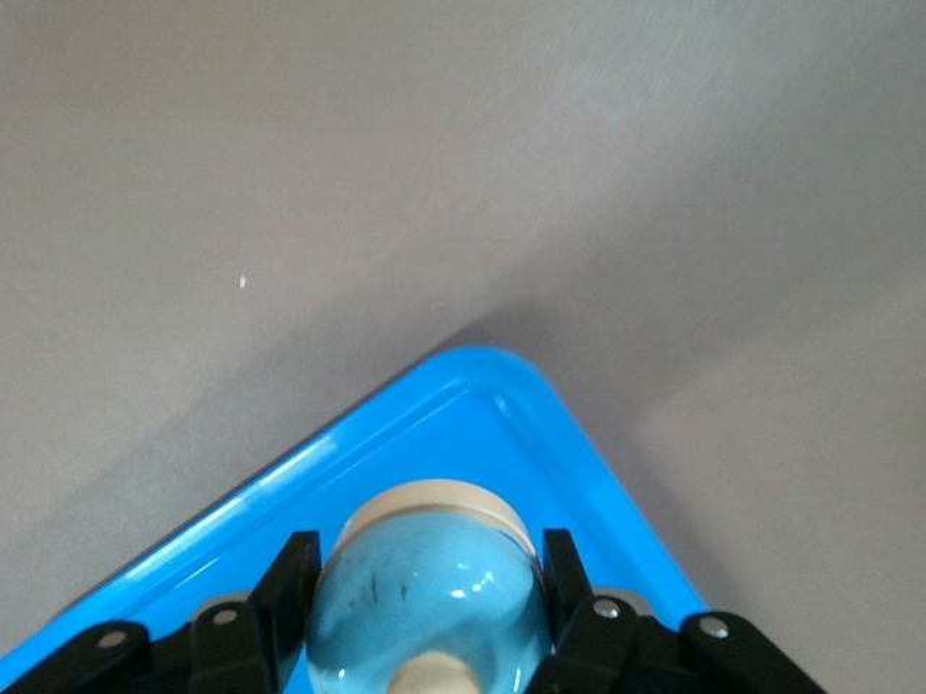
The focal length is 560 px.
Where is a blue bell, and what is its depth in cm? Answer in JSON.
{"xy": [430, 599], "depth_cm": 11.9}
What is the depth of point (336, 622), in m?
0.121
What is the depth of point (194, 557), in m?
0.243
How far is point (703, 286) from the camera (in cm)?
24.7
